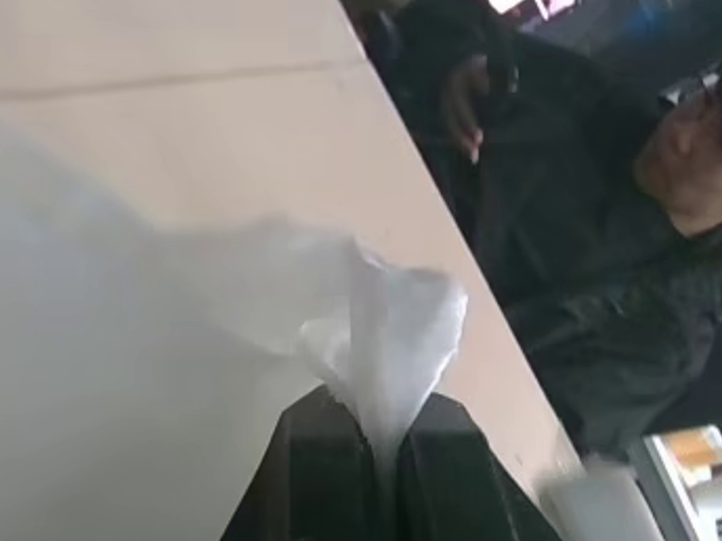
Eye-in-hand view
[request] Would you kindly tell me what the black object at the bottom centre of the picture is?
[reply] It is the pair of fingers of the gripper that the camera is mounted on.
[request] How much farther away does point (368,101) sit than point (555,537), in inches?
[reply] 21.4 inches
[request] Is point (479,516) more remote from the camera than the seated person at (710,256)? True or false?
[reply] false
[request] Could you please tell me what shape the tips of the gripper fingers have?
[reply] Tapered, with angled edges
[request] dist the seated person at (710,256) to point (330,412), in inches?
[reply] 40.7 inches
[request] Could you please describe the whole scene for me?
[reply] A black gripper is pinching a thin, crumpled, whitish sheet of material over a pale beige surface. Beyond the edge of that surface, on the right, is a person in dark clothing, and the view is tilted. Part of a bright screen or light shows at the top, and some white and orange items are at the lower right.
